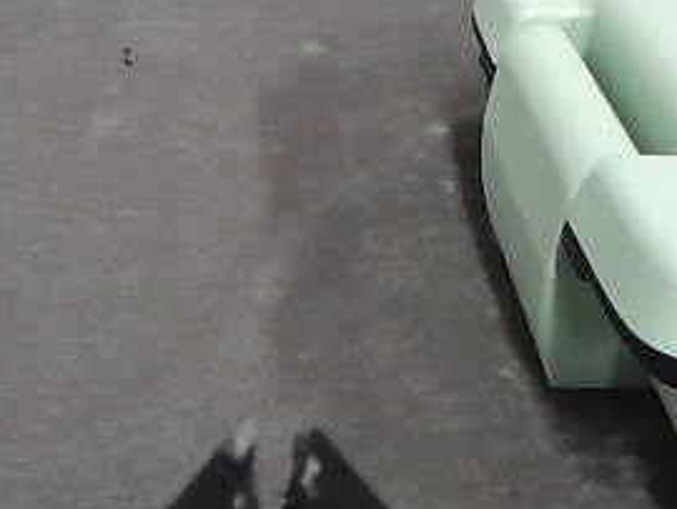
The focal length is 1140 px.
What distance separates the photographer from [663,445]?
30.0cm

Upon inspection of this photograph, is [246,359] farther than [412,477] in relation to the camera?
Yes

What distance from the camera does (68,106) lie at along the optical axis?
414 mm

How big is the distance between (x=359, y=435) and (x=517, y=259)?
0.072 metres

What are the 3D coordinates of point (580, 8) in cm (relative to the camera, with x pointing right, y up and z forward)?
(7.0, 7.2, 33.2)

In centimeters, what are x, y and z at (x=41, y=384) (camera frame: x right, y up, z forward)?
(-7.8, -3.4, 29.7)

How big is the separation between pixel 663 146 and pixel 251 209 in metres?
0.142

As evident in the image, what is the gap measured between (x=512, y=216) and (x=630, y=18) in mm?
63

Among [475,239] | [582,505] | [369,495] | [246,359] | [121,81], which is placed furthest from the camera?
[121,81]

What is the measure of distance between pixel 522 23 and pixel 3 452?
18.8 centimetres

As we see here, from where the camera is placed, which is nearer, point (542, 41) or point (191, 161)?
point (542, 41)

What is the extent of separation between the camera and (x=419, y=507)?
276 mm

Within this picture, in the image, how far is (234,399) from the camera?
0.983ft

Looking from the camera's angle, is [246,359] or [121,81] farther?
[121,81]

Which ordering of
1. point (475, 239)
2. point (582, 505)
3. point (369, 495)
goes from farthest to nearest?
point (475, 239)
point (582, 505)
point (369, 495)

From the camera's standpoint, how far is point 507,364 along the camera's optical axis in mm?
320

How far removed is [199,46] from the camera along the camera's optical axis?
46.4 centimetres

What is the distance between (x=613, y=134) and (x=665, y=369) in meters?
0.071

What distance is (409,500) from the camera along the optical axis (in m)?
0.278

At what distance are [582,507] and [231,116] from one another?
20.3 cm

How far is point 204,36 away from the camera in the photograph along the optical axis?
0.474 metres

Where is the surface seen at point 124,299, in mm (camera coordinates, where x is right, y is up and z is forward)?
(-62, -13, 328)

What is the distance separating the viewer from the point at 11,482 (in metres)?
0.269
